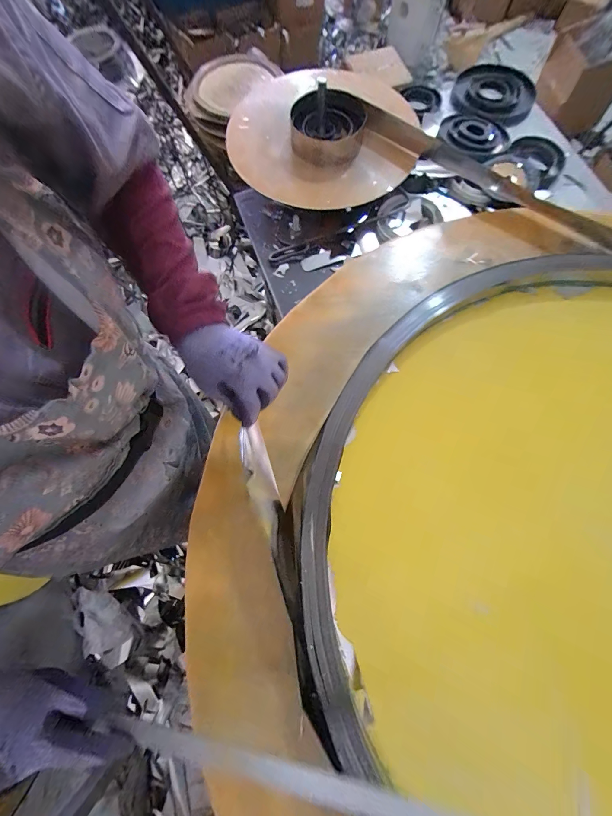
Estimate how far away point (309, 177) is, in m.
0.586
